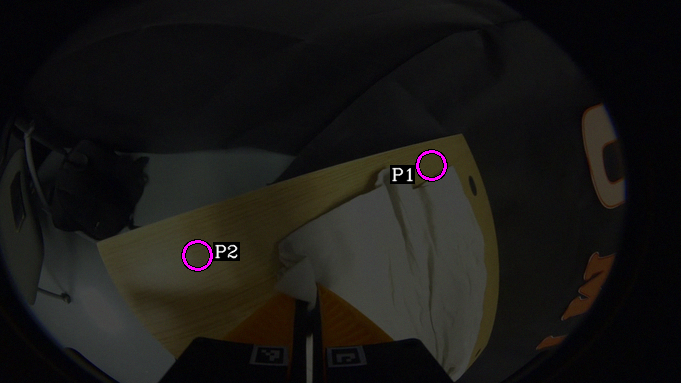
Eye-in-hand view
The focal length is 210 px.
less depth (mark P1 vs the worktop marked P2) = worktop marked P2
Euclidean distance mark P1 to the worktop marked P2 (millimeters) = 345
